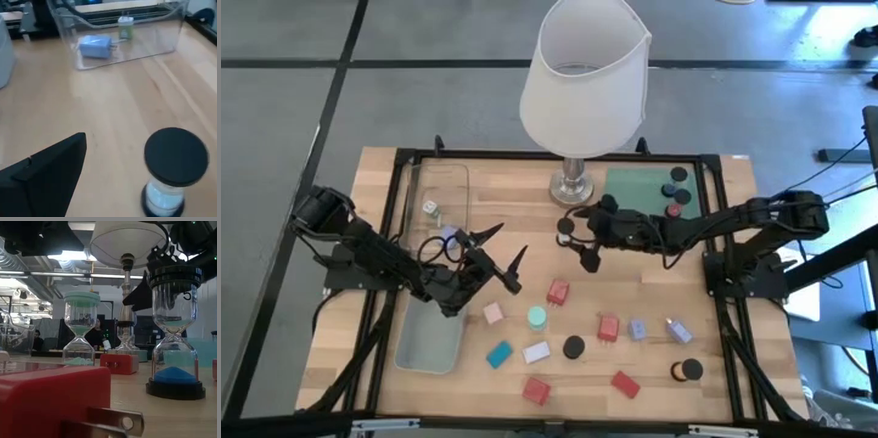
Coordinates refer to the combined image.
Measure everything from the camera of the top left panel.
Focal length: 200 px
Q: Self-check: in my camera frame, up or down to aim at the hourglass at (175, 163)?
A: down
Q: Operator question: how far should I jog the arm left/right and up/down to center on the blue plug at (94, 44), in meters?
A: 0.093 m left, 0.037 m up
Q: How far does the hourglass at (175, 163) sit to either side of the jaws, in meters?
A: 0.016 m right
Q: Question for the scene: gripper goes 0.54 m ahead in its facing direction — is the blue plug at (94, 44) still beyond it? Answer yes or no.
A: no
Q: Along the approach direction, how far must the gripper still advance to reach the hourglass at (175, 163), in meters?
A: 0.017 m
